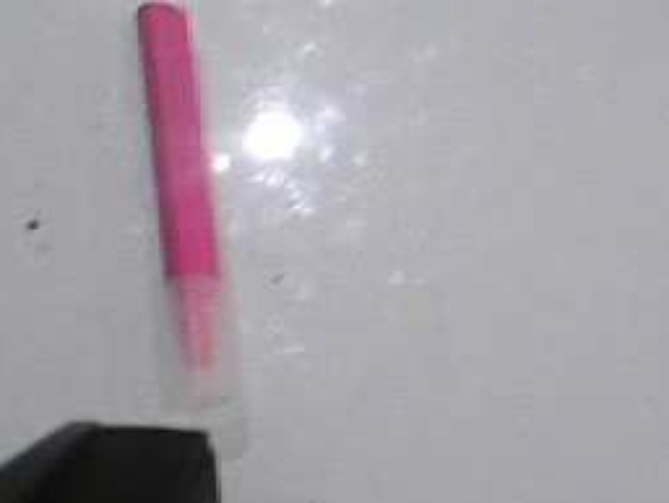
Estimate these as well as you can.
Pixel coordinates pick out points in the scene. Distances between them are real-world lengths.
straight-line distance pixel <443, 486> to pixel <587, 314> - 63 millimeters
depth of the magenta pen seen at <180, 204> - 373 millimeters
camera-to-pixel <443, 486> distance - 341 millimeters
